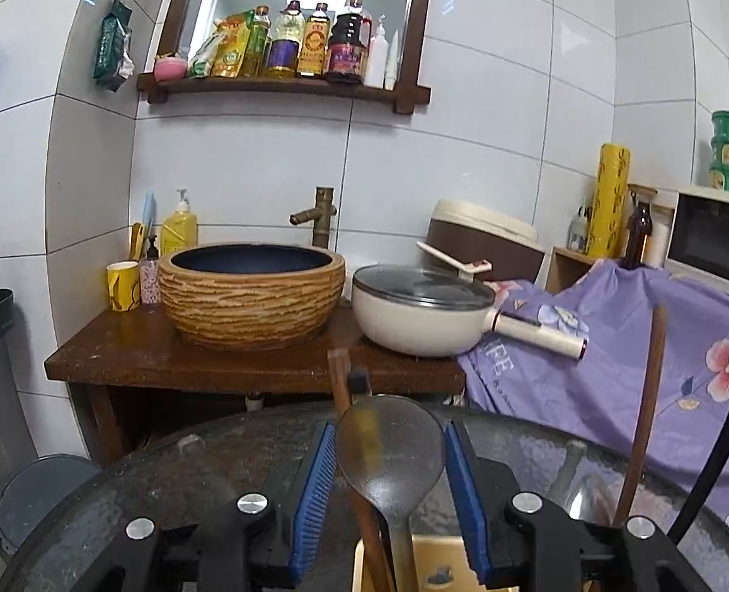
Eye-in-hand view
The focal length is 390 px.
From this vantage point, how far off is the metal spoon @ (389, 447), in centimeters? Estimated at 11.2 centimeters.
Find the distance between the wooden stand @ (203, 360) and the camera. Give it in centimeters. Estimated at 61.7 centimeters.
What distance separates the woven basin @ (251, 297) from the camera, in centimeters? Roughly 60.4 centimeters from the viewpoint.
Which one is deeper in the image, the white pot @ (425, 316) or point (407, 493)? The farther one is the white pot @ (425, 316).
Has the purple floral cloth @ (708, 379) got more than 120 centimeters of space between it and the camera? Nope.
